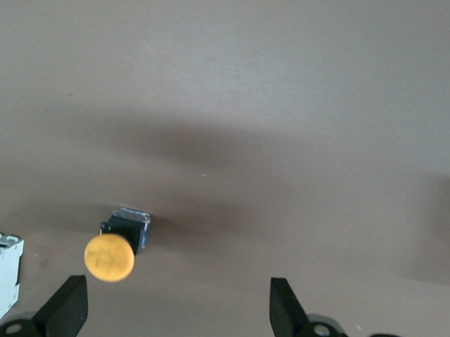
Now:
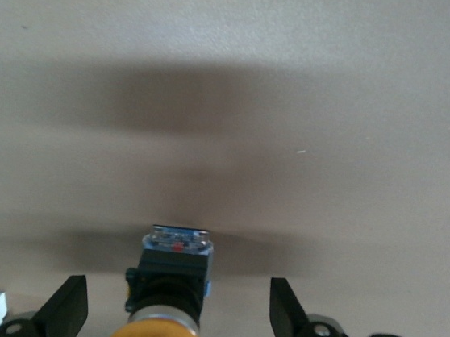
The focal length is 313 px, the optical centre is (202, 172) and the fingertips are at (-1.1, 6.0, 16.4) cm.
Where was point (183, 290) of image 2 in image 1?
[128, 233]
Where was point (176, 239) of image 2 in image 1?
[130, 214]
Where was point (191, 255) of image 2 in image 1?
[137, 221]
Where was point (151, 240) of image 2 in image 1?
[117, 213]
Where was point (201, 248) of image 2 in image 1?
[142, 219]
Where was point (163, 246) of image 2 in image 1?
[123, 216]
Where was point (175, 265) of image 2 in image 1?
[127, 224]
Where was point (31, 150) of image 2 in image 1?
[59, 156]
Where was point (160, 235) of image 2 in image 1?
[122, 211]
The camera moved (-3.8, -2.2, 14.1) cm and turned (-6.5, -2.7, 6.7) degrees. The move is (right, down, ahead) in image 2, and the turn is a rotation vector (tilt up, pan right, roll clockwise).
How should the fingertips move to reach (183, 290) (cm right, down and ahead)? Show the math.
Match in image 1: (128, 233)
Lens distortion: small
Without the rotation = (128, 233) rotated by (6.5, 2.7, -6.7) degrees = (150, 204)
Disparity in y = 204 - 290 = -86 px
Pixels from centre = 204 - 172 = 32 px
Depth = (focal length × move down - pixels from centre × move ahead) / disparity = (313 × (-2.2) - 32 × 14.1) / (-86) = (-688.6 - 451.2) / (-86) = -1139.8 / (-86) = 13.3 cm
Right of the camera = (x - centre x) × depth / focal length = (183 - 202) × 13.3 / 313 = -0.8 cm
Down from the camera = (y - centre y) × depth / focal length = (290 - 172) × 13.3 / 313 = 5.0 cm
From the fingertips = (right, down, depth) - fingertips = (-0.8, 5.0, 13.3) - (-1.1, 6.0, 16.4) = (0.3, -1.0, -3.1) cm
Is that point where the fingertips would close? maybe
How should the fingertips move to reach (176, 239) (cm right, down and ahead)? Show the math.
Match in image 1: (130, 214)
Lens distortion: small
Without the rotation = (130, 214) rotated by (6.5, 2.7, -6.7) degrees = (149, 185)
Disparity in y = 185 - 239 = -54 px
Pixels from centre = 185 - 172 = 13 px
Depth = (focal length × move down - pixels from centre × move ahead) / disparity = (313 × (-2.2) - 13 × 14.1) / (-54) = (-688.6 - 183.3) / (-54) = -871.9 / (-54) = 16.1 cm
Right of the camera = (x - centre x) × depth / focal length = (176 - 202) × 16.1 / 313 = -1.3 cm
Down from the camera = (y - centre y) × depth / focal length = (239 - 172) × 16.1 / 313 = 3.4 cm
From the fingertips = (right, down, depth) - fingertips = (-1.3, 3.4, 16.1) - (-1.1, 6.0, 16.4) = (-0.2, -2.6, -0.3) cm
Is that point where the fingertips would close? no
